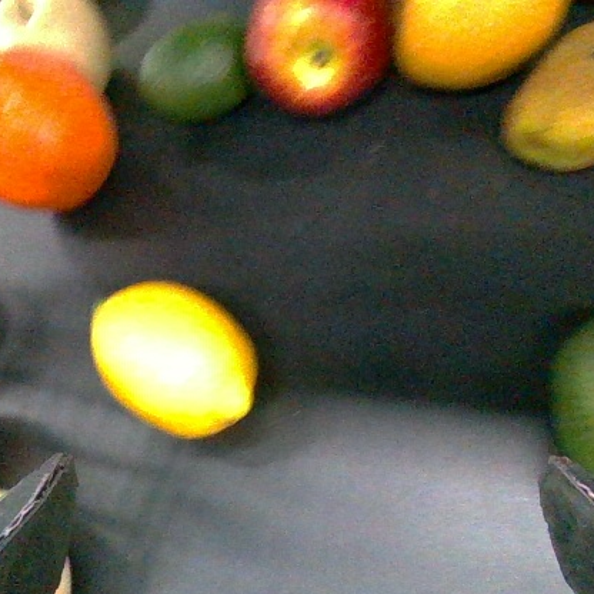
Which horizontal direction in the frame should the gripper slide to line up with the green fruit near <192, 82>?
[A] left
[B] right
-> [A]
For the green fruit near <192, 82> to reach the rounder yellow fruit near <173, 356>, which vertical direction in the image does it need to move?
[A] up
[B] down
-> [B]
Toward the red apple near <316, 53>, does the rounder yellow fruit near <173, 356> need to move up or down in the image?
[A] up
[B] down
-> [A]
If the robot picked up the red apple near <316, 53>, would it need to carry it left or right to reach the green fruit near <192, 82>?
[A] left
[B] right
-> [A]
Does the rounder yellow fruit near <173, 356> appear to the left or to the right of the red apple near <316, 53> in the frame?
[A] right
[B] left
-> [B]
